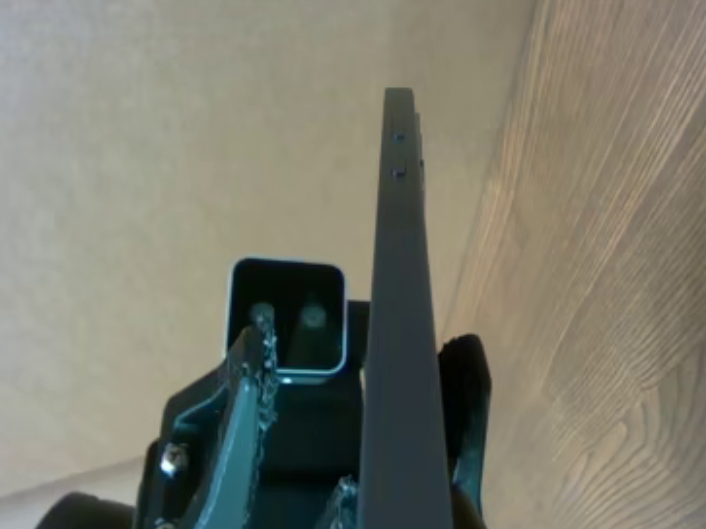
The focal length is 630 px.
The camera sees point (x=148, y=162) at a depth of 469 millimetres.
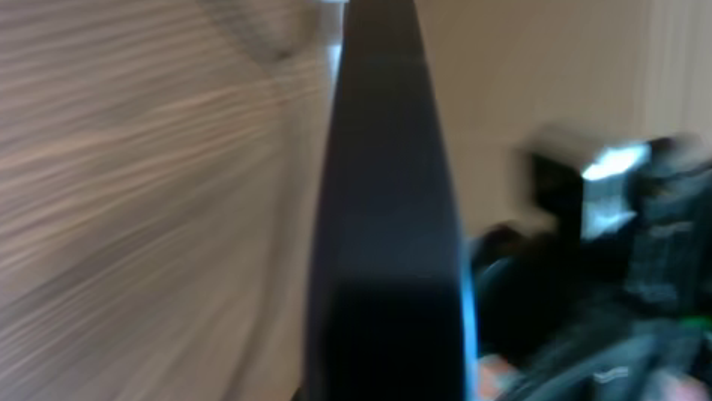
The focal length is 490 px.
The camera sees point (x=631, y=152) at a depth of 190 millimetres.
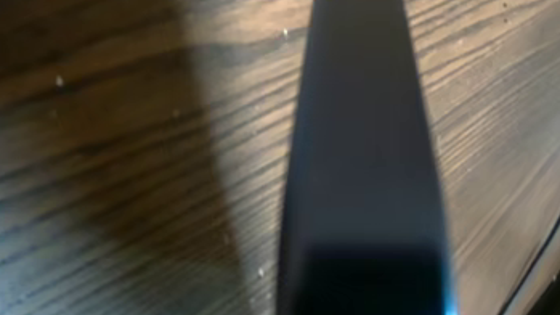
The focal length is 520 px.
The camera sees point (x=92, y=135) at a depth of 112 millimetres.
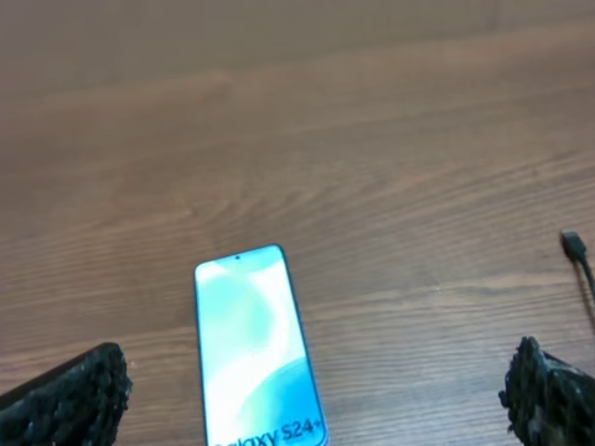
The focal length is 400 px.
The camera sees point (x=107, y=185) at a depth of 427 millimetres.
